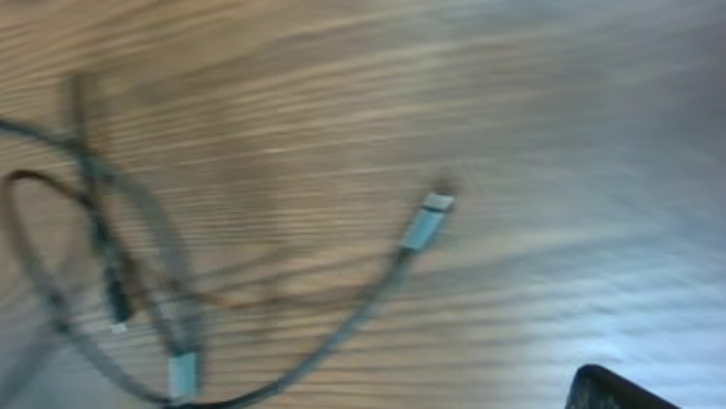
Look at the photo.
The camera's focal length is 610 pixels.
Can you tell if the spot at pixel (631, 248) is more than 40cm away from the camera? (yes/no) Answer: no
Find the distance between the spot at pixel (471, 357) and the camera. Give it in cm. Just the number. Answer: 26.9
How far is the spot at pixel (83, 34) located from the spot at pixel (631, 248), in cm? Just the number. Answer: 26.3
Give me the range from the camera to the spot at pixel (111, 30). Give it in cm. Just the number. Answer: 28.2
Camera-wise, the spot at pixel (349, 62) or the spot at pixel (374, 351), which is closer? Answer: spot at pixel (349, 62)
